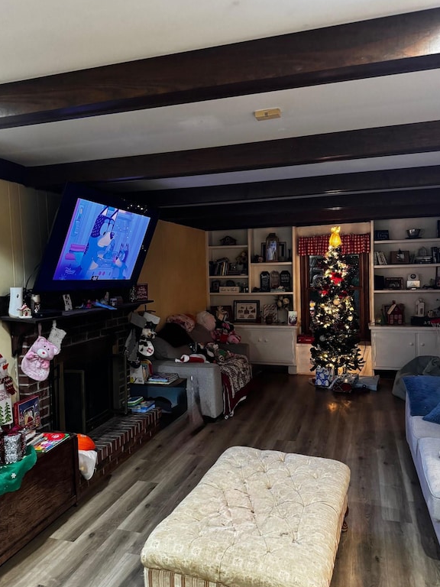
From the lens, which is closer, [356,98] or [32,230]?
[356,98]

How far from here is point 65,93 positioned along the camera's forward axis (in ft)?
6.18

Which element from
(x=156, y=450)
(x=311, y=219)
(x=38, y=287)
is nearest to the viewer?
(x=38, y=287)

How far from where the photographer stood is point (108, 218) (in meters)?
3.61

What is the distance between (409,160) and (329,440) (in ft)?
8.17

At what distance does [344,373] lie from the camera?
230 inches

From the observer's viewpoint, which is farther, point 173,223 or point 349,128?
point 173,223

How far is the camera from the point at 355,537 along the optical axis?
8.34 feet

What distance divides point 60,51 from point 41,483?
2.28 meters

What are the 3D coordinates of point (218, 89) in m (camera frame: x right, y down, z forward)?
(-0.01, -0.80, 1.73)

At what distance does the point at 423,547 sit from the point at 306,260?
4876 millimetres

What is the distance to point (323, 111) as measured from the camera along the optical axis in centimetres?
238

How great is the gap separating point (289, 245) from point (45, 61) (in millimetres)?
5447

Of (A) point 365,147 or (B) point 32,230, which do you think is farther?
(B) point 32,230

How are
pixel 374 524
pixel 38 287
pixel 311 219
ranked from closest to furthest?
pixel 374 524
pixel 38 287
pixel 311 219

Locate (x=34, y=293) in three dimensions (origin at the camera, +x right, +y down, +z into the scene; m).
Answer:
(-1.34, 0.00, 3.16)

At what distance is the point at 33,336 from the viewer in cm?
325

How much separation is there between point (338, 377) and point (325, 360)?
0.30 metres

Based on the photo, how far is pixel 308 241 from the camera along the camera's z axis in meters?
6.74

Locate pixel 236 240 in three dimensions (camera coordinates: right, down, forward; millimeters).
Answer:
(271, -876, 7250)

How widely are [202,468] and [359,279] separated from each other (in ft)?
14.0

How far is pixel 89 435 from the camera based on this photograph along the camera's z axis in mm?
3642

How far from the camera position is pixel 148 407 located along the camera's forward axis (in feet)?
14.1
